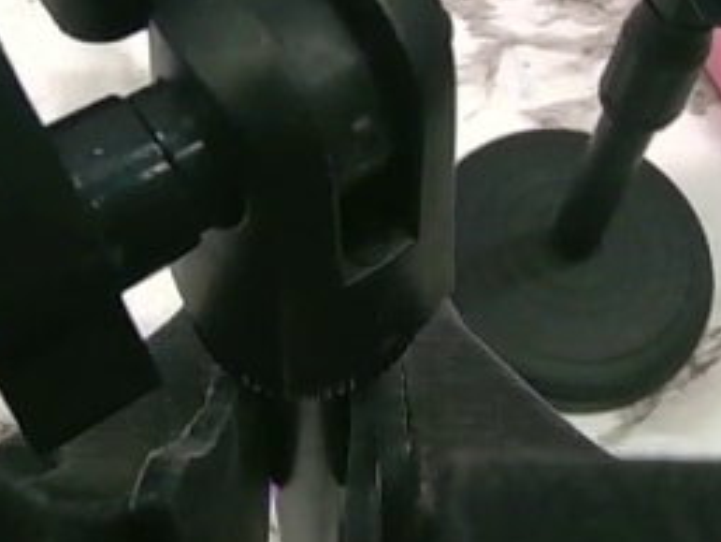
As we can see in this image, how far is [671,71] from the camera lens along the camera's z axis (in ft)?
0.935

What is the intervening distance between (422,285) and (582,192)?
0.275 metres

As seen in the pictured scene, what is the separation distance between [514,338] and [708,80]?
0.158 meters

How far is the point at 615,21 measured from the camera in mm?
467

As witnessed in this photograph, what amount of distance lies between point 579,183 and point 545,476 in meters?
0.332

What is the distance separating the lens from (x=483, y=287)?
387 millimetres

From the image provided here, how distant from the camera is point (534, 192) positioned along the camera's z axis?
1.327ft

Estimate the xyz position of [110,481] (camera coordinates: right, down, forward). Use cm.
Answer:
(-1.6, 1.3, 7.2)

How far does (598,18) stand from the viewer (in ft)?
1.533

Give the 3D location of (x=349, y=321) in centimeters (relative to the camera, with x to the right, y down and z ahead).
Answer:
(-0.1, 0.4, 9.0)

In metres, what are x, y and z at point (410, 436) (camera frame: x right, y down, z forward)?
(0.004, 0.012, 0.081)

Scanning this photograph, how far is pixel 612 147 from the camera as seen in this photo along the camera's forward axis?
326 millimetres

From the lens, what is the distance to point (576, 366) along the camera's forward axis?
0.379 m

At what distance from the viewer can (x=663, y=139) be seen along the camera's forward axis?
1.446ft

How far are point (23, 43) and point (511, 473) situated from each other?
44.2 centimetres

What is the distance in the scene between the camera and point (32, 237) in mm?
69
